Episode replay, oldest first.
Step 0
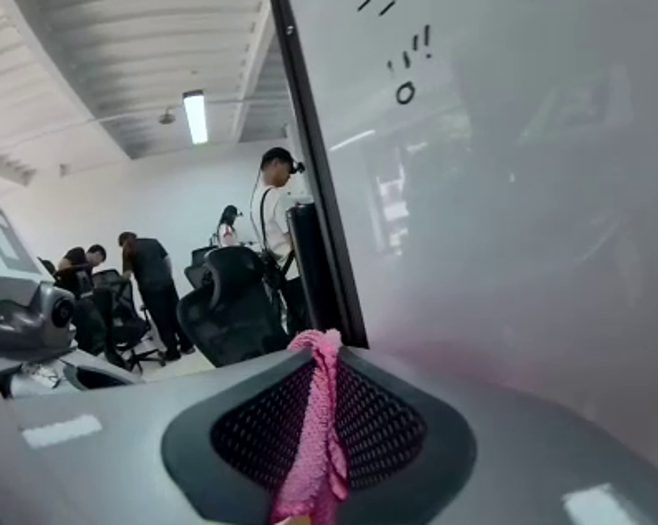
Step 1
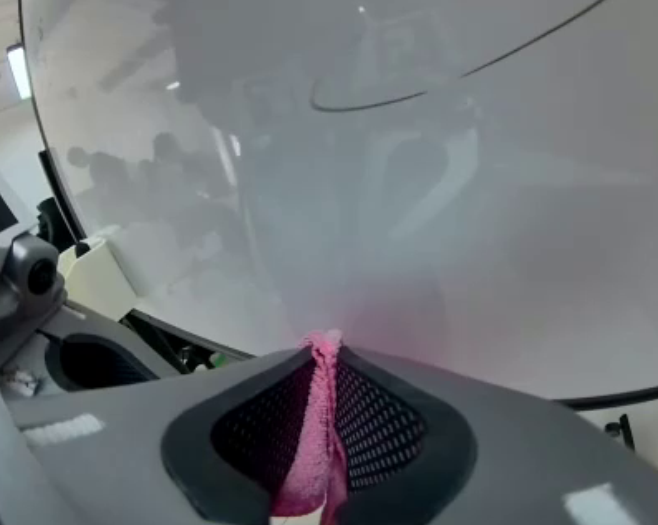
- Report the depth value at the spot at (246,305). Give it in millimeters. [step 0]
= 882
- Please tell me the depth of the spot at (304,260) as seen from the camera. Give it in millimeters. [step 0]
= 156
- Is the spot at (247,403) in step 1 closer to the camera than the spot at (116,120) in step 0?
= yes
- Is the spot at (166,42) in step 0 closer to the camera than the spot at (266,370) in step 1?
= no
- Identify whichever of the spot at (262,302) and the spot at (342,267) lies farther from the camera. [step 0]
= spot at (262,302)
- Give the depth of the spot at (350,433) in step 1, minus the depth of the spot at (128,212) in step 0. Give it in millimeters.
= -2842
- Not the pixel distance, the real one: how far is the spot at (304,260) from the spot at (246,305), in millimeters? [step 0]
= 795
